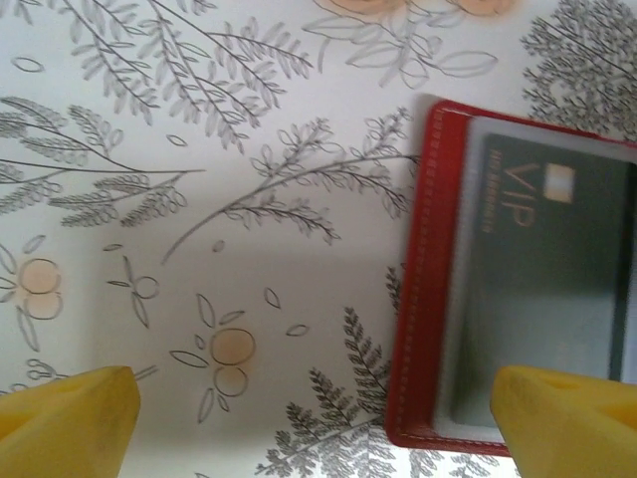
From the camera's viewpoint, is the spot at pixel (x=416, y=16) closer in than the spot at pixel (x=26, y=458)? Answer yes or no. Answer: no
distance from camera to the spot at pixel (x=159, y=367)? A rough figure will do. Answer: 11 centimeters
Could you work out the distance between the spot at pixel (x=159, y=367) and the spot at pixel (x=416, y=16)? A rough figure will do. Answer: 14 centimeters
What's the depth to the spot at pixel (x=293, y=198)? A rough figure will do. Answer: 12 centimeters
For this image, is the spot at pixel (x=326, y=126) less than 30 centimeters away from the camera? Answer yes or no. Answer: yes
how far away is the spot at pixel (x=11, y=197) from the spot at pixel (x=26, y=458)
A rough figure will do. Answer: 8 centimeters
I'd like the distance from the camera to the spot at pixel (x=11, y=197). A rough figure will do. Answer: 11 centimeters
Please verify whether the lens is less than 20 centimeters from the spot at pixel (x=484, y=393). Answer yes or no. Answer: yes
